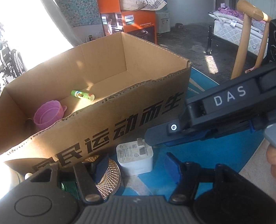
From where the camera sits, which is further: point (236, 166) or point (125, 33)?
point (125, 33)

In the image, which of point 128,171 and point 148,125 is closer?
point 128,171

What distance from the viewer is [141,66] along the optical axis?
319 mm

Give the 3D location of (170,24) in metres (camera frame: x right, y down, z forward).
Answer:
(0.545, -1.489, 2.129)

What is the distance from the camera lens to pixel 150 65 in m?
0.285

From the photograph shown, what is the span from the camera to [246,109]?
0.219ft

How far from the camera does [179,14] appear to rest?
227.6cm

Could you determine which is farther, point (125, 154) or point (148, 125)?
point (148, 125)

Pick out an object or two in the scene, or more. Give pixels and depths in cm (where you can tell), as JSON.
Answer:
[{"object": "green tube", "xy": [83, 95], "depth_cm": 31.9}, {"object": "orange appliance box", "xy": [135, 25], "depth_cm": 127.5}, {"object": "white charger", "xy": [135, 158], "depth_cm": 16.9}, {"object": "blue table", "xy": [203, 150], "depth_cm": 21.8}, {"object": "green dropper bottle", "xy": [67, 185]}, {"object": "purple cup", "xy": [49, 115], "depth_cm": 29.3}]

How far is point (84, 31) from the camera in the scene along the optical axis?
1.661 meters

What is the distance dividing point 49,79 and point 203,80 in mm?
381

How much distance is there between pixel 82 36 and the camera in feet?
5.547

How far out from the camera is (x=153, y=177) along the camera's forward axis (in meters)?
0.196

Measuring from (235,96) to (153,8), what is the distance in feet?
5.135

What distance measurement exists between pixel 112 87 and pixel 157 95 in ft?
0.613

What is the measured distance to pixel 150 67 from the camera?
0.287 metres

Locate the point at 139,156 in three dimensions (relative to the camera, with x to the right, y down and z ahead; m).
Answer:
(0.002, 0.053, 0.170)

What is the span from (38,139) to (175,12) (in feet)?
9.534
